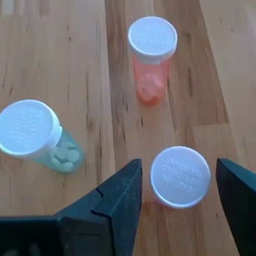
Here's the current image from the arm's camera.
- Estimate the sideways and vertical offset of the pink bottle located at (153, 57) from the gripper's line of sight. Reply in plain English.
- 1.5 centimetres left and 4.8 centimetres up, then it's aligned.
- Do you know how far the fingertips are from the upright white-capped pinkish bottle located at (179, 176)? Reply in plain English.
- About 1.2 centimetres.
